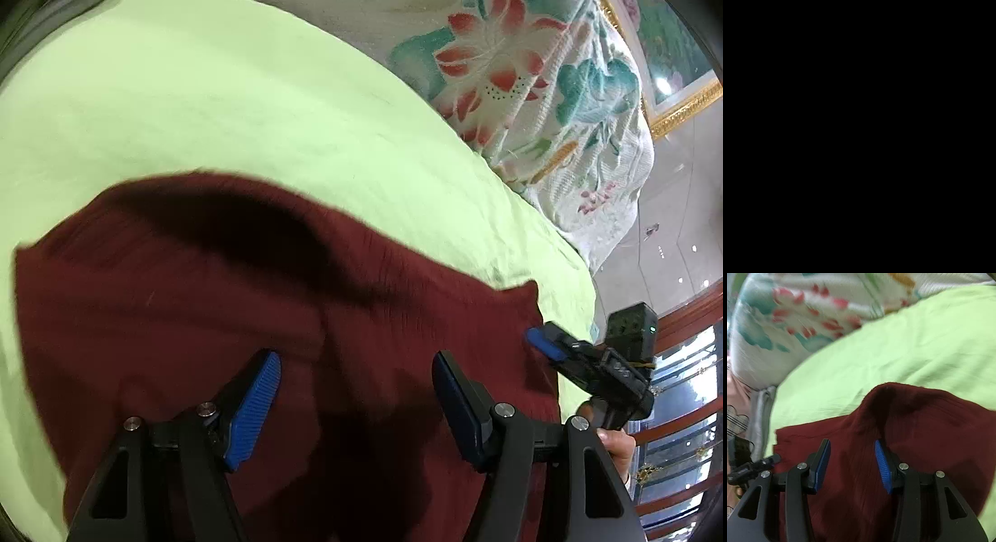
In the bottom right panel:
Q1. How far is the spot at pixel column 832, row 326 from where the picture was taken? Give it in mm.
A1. ~261 mm.

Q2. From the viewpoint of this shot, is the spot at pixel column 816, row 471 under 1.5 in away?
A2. No.

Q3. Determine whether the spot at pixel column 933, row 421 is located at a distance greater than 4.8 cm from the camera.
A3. Yes.

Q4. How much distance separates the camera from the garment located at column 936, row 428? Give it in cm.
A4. ~11.0 cm.

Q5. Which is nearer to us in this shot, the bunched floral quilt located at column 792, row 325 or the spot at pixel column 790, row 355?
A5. The bunched floral quilt located at column 792, row 325.

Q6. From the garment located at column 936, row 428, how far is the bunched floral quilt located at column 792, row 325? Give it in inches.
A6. ~14.5 in.

